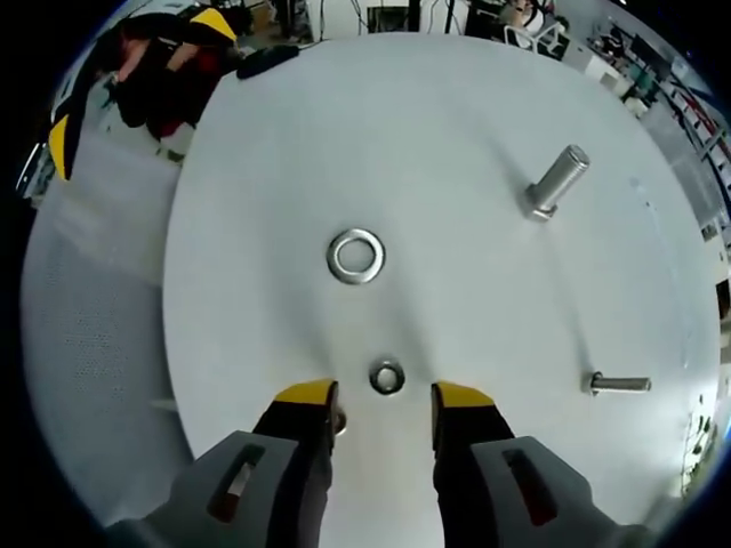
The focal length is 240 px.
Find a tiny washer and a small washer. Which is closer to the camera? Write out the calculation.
Tiny washer: pixel (386, 365), depth: about 12.6 cm
Small washer: pixel (356, 234), depth: about 14.7 cm
Depths: 12.6 < 14.7
Closer: tiny washer
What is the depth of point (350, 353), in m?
0.128
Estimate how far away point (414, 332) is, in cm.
13.1
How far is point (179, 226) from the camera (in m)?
0.160
